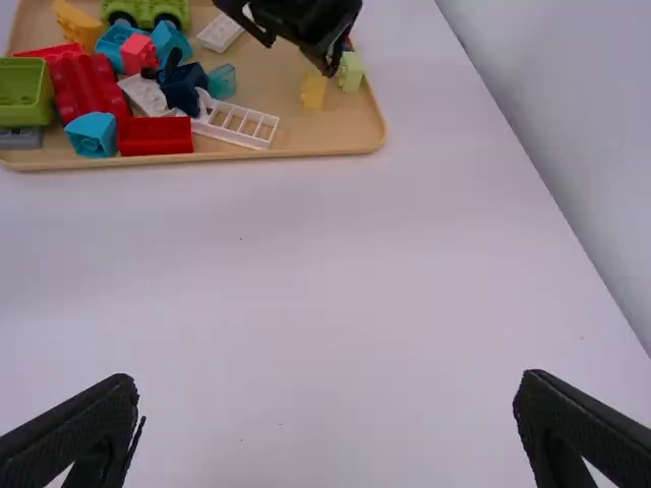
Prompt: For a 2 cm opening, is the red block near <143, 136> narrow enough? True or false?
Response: False.

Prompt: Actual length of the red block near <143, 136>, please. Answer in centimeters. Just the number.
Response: 6.2

